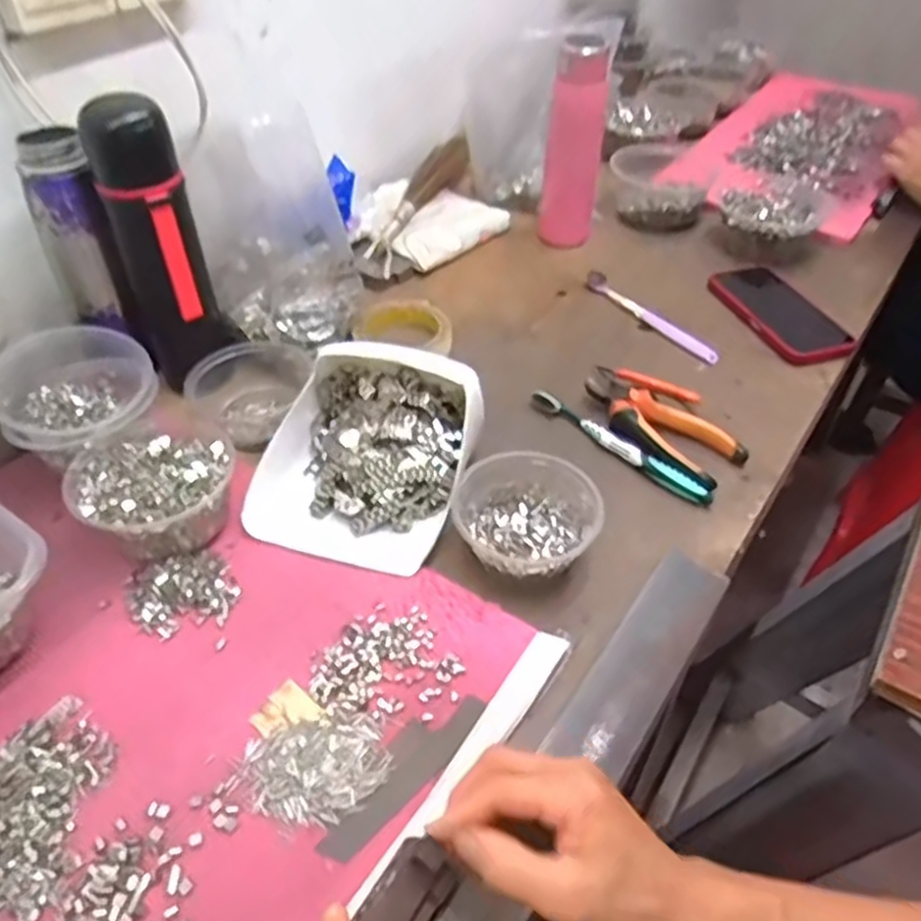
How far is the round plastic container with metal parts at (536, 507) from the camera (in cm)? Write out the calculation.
Edge pixels: (449, 514), (604, 514)
Real size across the line of sight ≈ 11.5 cm
Size in the image = 604 − 449 = 155 px
Focal length ≈ 740 px
Distance = focal length × real size ÷ size in the image = 740 × 11.5 ÷ 155 = 54.9 cm
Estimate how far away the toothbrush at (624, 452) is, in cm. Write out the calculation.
Edge pixels: (530, 396), (711, 502)
Real size across the line of sight ≈ 18.1 cm
Size in the image = √((711 − 530)² + (502 − 396)²) = 210 px
Distance = focal length × real size ÷ size in the image = 740 × 18.1 ÷ 210 = 63.8 cm
